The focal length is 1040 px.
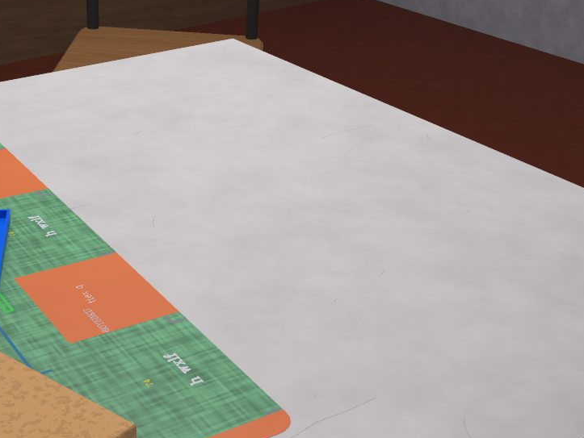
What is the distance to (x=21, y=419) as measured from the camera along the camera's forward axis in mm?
561

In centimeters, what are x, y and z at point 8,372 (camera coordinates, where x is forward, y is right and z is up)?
(59.9, -16.3, -8.8)

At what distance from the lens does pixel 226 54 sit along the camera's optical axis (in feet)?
4.523

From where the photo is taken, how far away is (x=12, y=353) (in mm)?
741

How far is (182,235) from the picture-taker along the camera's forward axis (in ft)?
3.006

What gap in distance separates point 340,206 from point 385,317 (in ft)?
0.647

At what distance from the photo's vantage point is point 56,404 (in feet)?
1.886

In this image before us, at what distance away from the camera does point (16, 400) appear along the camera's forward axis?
57.6 centimetres

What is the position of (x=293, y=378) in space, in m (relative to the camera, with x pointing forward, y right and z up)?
(0.736, 0.001, -0.113)

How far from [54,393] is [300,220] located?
411 mm

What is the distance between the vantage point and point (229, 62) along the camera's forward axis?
1.350 meters

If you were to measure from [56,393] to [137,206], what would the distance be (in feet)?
1.295

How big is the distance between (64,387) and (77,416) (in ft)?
0.093

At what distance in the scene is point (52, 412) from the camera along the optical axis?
56.8 cm

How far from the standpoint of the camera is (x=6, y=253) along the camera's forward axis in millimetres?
868

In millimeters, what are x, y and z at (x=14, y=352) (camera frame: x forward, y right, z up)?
(743, -197, -95)
